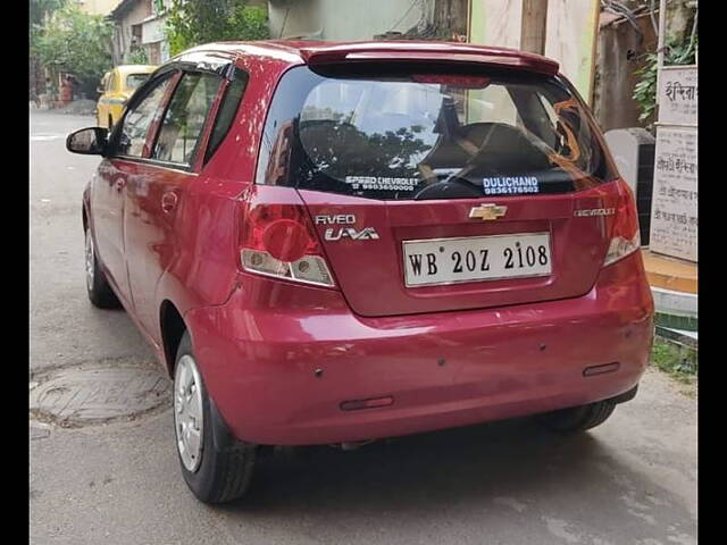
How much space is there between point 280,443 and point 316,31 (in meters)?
13.2

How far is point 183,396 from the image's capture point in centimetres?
324

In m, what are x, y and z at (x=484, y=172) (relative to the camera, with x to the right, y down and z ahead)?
(0.43, -0.36, 2.89)

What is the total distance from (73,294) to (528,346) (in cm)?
436

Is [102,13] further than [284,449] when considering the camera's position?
Yes

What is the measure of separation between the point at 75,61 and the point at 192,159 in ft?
120

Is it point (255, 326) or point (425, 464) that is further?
point (425, 464)

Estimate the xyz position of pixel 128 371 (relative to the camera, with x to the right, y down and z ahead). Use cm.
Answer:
(-134, 57, 458)

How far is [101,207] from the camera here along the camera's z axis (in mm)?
4828

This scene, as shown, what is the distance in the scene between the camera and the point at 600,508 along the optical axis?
3.12 m

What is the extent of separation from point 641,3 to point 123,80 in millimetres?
12822

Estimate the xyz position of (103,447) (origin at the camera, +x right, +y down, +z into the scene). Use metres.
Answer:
(-1.18, 0.80, 3.65)

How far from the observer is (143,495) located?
322 cm

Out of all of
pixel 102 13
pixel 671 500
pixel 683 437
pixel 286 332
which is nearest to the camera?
pixel 286 332

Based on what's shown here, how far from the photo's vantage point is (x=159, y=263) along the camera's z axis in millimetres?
3461

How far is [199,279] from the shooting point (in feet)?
9.65

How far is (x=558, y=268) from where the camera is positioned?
2.95 meters

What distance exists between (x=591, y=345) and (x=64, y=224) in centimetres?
753

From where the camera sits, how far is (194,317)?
9.68 feet

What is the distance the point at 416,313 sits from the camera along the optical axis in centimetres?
273

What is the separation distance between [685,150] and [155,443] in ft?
12.4

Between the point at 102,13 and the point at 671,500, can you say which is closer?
the point at 671,500

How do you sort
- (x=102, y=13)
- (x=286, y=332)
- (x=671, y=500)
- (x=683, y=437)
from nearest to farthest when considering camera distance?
(x=286, y=332), (x=671, y=500), (x=683, y=437), (x=102, y=13)
